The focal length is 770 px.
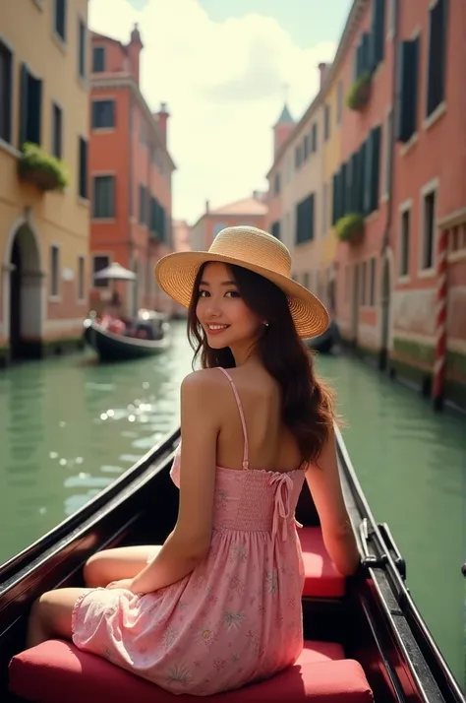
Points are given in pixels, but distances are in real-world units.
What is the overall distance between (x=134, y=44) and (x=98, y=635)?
2436 centimetres

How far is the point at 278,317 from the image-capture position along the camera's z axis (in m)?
1.50

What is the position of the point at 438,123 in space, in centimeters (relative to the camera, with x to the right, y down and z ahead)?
(230, -254, 859)

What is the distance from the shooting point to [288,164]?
2847 centimetres

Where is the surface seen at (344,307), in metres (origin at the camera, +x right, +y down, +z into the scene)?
(2.56, -1.00, 17.66)

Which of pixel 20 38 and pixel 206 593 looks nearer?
pixel 206 593

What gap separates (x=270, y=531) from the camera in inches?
56.9

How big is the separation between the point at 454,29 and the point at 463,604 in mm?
6463

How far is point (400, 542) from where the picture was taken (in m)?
3.66

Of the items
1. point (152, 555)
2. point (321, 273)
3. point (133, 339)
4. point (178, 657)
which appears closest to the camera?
point (178, 657)

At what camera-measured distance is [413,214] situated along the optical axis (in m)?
10.1

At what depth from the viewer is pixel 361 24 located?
14.9m

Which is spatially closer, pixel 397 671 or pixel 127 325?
pixel 397 671

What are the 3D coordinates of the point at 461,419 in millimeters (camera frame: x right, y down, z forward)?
(2052, 613, 6902)

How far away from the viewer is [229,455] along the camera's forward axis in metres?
1.40

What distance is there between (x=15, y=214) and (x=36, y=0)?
3.19m

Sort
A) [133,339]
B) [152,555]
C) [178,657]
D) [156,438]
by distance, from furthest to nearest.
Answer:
[133,339] > [156,438] > [152,555] > [178,657]

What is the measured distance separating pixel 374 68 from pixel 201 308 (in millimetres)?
12649

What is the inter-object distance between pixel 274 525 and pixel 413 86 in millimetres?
9318

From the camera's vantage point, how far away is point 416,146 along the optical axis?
32.2 ft

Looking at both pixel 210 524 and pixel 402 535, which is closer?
pixel 210 524

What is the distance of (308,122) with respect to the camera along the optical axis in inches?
946

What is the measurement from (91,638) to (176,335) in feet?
73.5
